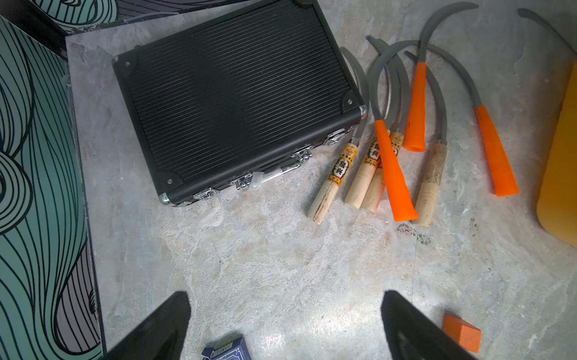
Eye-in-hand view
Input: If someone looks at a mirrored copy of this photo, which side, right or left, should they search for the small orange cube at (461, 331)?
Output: Left.
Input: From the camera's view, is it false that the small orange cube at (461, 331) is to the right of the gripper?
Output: No.
